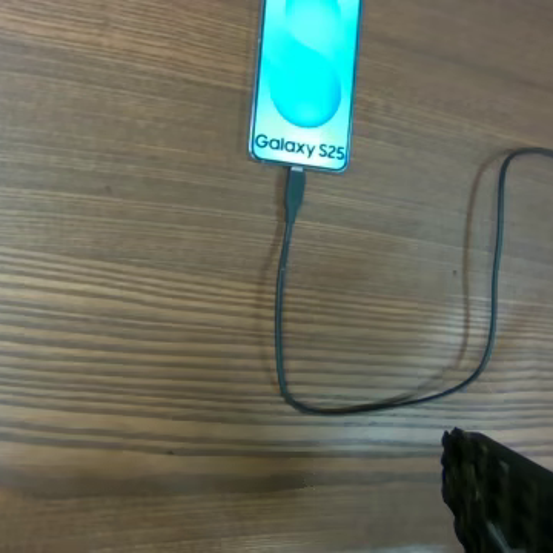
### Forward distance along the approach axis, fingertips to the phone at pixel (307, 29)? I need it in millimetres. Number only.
293

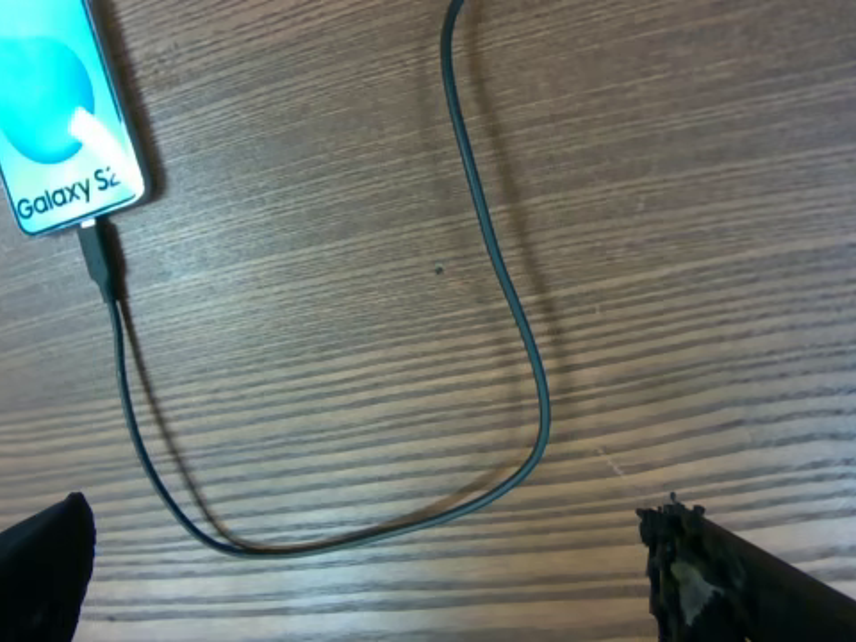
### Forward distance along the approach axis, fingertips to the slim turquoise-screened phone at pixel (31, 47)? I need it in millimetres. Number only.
191

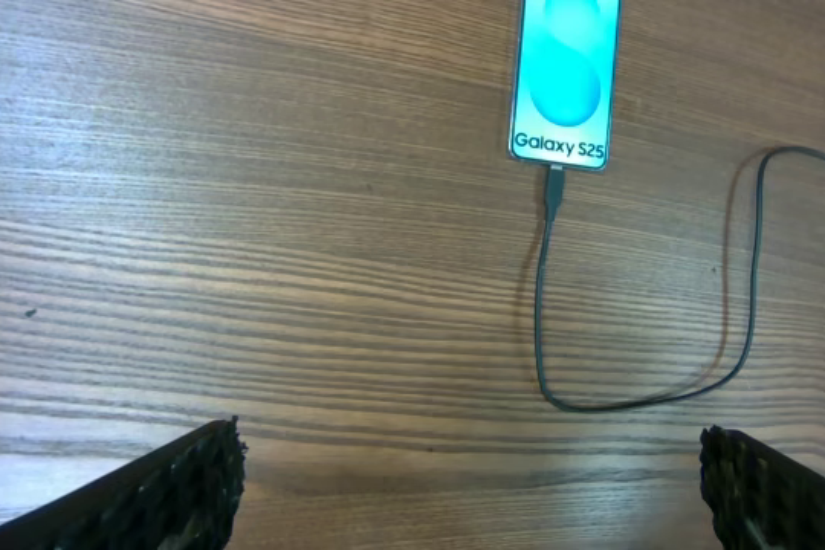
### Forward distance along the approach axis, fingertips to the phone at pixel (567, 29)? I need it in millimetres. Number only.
293

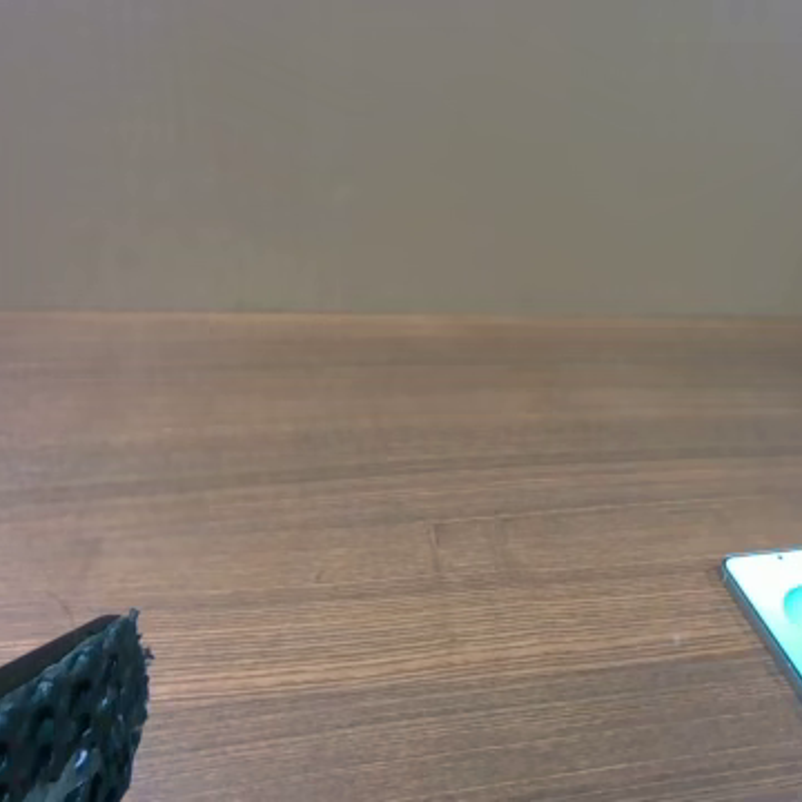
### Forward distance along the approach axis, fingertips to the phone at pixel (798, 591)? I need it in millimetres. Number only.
211

